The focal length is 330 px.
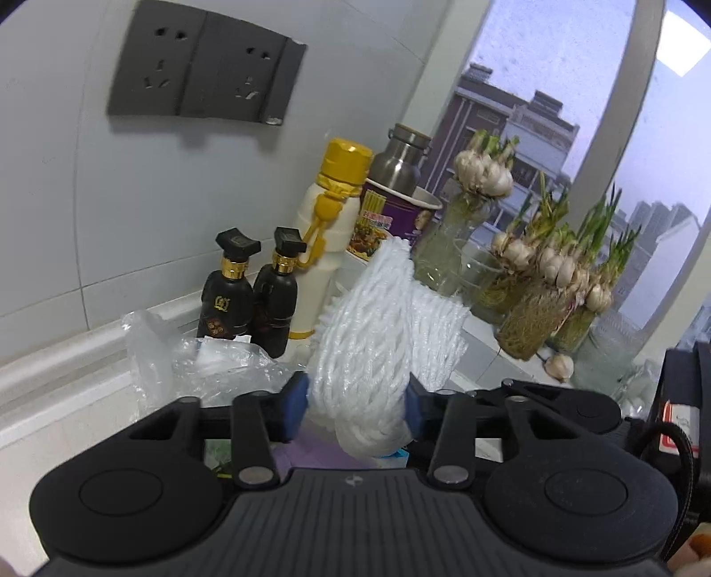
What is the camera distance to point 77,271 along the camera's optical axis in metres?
0.195

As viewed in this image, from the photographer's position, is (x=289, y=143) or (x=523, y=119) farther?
(x=523, y=119)

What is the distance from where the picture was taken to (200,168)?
25.0 centimetres

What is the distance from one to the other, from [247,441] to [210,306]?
0.856ft

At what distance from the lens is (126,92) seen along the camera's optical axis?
148 millimetres

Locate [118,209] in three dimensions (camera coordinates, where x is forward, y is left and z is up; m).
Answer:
(0.204, 0.187, 0.073)

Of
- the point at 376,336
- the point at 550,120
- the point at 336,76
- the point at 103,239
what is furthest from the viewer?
the point at 550,120

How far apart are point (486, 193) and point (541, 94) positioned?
0.210 metres

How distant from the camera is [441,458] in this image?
65 millimetres

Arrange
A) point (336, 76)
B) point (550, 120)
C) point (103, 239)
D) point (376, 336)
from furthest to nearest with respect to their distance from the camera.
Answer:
point (550, 120), point (336, 76), point (103, 239), point (376, 336)

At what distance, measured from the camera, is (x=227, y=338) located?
31.4 cm

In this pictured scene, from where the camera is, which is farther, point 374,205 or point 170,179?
point 374,205

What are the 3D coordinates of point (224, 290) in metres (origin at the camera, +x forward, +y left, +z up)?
(0.294, 0.123, 0.009)

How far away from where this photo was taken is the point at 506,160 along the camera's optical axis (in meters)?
0.334

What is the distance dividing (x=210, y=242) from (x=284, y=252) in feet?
0.265

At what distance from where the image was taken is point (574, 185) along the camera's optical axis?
36.9cm

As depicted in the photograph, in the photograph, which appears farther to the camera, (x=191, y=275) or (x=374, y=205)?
(x=374, y=205)

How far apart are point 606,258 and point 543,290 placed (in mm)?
109

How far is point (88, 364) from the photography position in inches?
9.07

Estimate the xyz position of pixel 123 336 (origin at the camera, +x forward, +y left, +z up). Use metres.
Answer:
(0.258, 0.223, -0.035)

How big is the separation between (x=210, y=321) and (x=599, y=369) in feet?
1.525

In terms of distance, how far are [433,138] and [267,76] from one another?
301 mm

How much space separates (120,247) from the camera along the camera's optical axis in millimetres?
224
